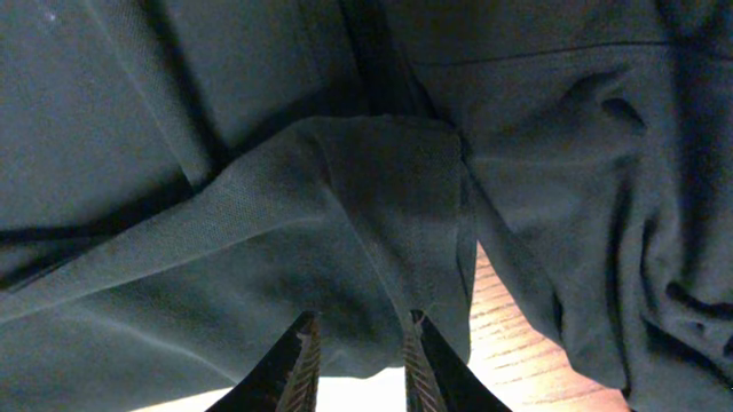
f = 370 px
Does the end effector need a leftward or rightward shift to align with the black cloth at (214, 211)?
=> left
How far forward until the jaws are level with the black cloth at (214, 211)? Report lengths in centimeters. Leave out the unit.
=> 4.4
